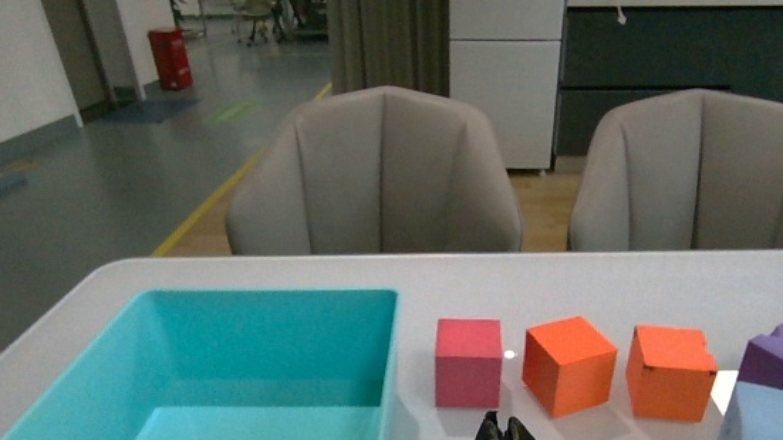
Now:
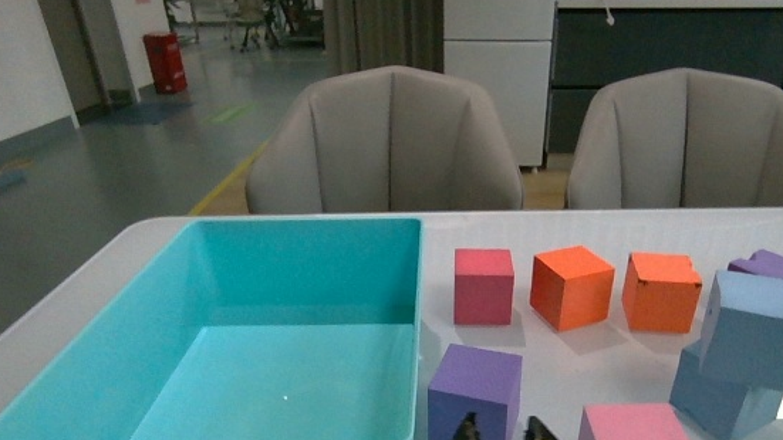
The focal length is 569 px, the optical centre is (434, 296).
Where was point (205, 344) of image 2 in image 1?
[155, 430]
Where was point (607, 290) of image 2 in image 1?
[609, 371]
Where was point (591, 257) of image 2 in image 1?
[591, 333]
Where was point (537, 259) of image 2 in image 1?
[530, 334]
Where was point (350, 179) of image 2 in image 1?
[338, 209]
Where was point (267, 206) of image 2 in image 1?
[248, 242]
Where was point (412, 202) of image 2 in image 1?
[405, 234]
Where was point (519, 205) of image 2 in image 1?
[518, 242]
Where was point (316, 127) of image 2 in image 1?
[302, 153]
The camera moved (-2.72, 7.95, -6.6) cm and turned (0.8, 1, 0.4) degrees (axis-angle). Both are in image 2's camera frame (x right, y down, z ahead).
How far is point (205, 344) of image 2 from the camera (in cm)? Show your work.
Same point in image 1: (155, 430)
Lens distortion: small
With the camera's turn undone = (155, 430) rotated by (-0.8, -1, -0.4) degrees = (143, 442)
Shift in y = 442 − 344 = 98 px
Pixels from centre = 442 − 296 = 146 px
Depth = (focal length × move down − pixels from centre × move ahead) / shift = (569 × 7.95 − 146 × (-6.6)) / 98 = (4523.55 − (-963.6)) / 98 = 5487.15 / 98 = 56.0 cm
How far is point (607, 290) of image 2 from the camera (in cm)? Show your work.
Same point in image 1: (609, 371)
Lens distortion: small
With the camera's turn undone = (609, 371) rotated by (-0.8, -1, -0.4) degrees = (599, 378)
Shift in y = 378 − 290 = 88 px
Pixels from centre = 378 − 296 = 82 px
Depth = (focal length × move down − pixels from centre × move ahead) / shift = (569 × 7.95 − 82 × (-6.6)) / 88 = (4523.55 − (-541.2)) / 88 = 5064.75 / 88 = 57.6 cm
